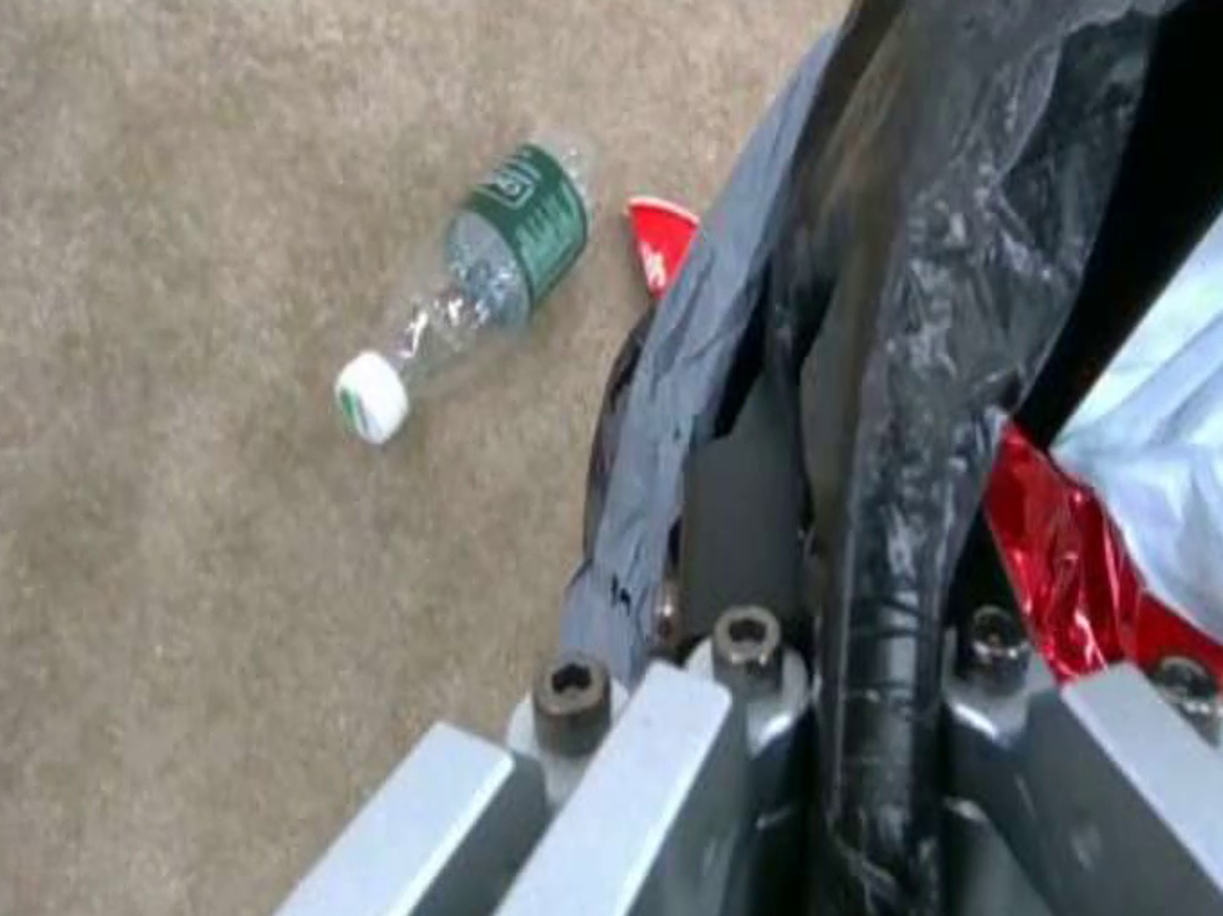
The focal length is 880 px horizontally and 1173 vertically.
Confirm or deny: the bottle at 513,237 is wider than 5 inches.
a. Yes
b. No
b
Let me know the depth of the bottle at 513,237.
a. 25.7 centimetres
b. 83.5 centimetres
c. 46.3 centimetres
c
